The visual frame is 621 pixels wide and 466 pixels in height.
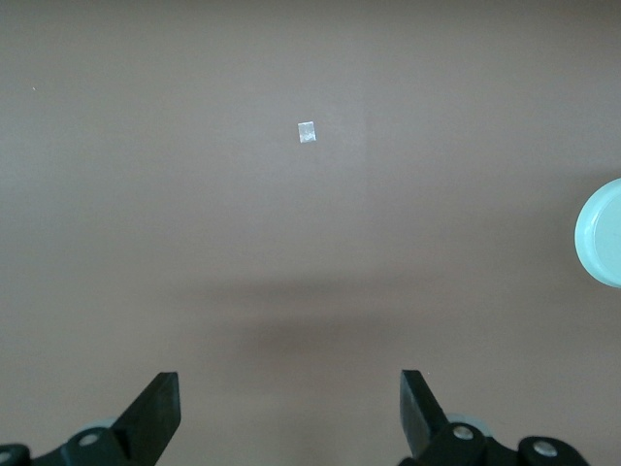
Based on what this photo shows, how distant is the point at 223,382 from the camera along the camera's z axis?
2.064 ft

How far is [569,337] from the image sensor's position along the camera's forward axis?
618 mm

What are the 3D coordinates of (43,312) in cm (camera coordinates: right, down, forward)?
(-44.7, 12.4, 61.6)

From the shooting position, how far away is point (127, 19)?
0.561 m

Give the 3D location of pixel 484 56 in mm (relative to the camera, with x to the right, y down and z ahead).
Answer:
(260, -274, 566)

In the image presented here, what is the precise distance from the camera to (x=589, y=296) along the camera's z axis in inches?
24.01

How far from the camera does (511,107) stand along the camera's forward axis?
0.574 meters

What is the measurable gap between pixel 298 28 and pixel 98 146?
0.358 metres

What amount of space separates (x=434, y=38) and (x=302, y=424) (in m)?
0.655

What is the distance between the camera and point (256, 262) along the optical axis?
1.984ft

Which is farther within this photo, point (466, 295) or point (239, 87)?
point (466, 295)

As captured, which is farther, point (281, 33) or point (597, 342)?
point (597, 342)

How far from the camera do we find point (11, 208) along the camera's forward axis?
59.6 centimetres

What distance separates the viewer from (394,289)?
0.609 m

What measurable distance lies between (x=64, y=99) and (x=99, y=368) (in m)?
0.437

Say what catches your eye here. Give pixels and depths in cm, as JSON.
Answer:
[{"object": "green plate", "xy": [601, 234], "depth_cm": 58.1}, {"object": "small pale marker", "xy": [306, 132], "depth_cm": 58.0}]

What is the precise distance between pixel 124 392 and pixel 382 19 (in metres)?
0.730
